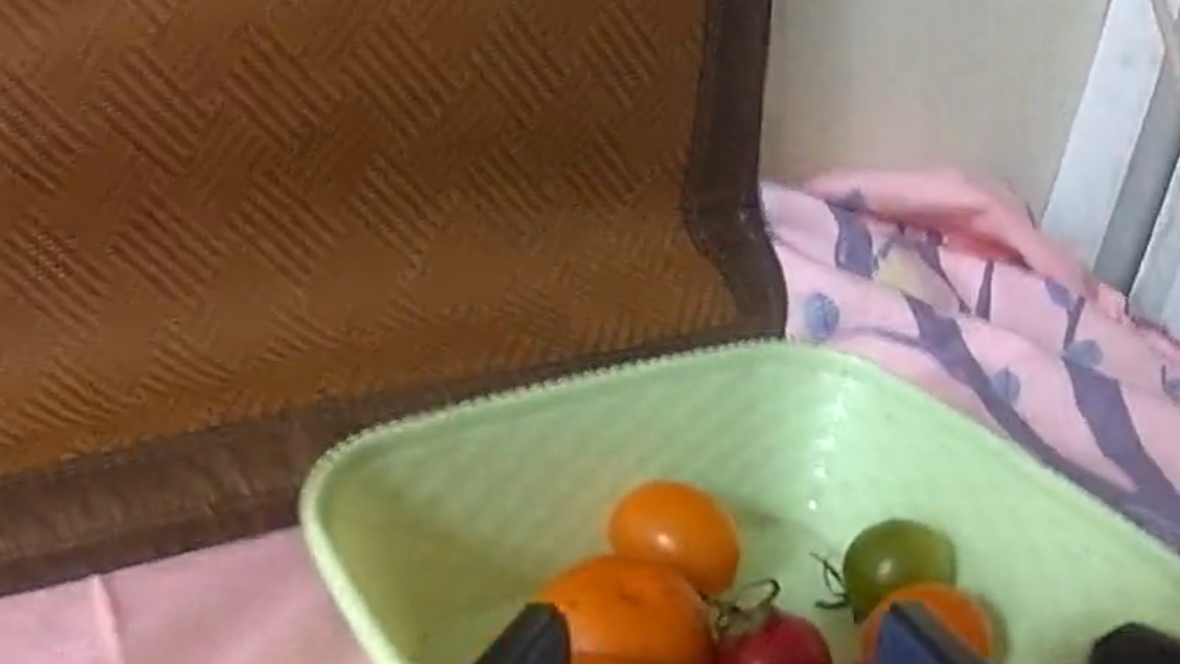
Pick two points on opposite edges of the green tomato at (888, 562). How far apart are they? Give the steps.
Physical size ≈ 3.0 cm
Edge pixels: (842, 581), (947, 540)
Apparent size = √((947 − 842)² + (581 − 540)²) = 113 px
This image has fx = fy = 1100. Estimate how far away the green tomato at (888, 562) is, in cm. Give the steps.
Distance from the camera = focal length × physical size / apparent size = 1100 × 3.0 / 113 = 29.2 cm
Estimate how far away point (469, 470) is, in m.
0.260
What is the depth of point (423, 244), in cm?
37.3
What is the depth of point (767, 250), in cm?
44.8
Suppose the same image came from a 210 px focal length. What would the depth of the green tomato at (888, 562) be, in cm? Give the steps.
Distance from the camera = focal length × physical size / apparent size = 210 × 3.0 / 113 = 5.6 cm
